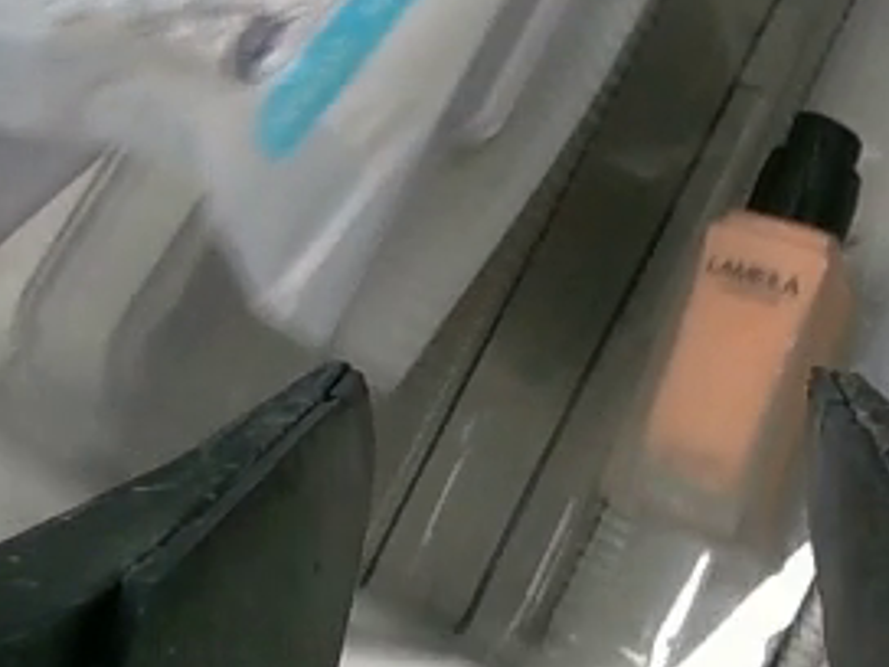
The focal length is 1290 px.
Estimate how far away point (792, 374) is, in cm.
26.8
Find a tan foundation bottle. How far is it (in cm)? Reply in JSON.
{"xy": [707, 456], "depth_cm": 26.2}
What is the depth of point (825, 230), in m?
0.28
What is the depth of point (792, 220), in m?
0.28
